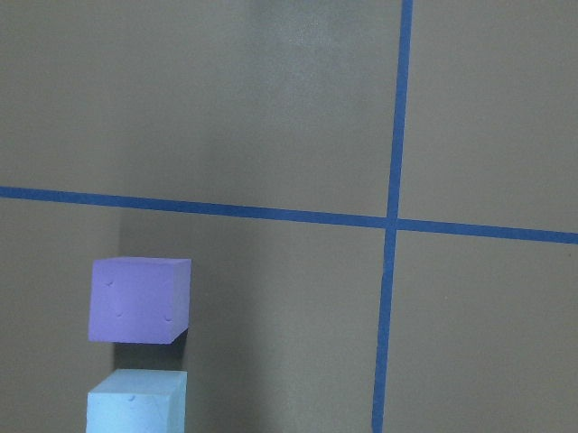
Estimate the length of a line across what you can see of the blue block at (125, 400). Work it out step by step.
Physical size ≈ 7.5 cm
Endpoints: (88, 400), (184, 400)
Apparent size = 184 - 88 = 96 px
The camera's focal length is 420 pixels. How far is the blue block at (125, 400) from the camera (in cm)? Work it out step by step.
Distance = focal length · physical size / apparent size = 420 · 7.5 / 96 = 32.8 cm
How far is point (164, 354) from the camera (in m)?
0.366
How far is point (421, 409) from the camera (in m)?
0.367
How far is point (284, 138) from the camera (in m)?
0.376
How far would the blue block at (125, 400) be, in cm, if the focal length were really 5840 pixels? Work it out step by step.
Distance = focal length · physical size / apparent size = 5840 · 7.5 / 96 = 456.2 cm
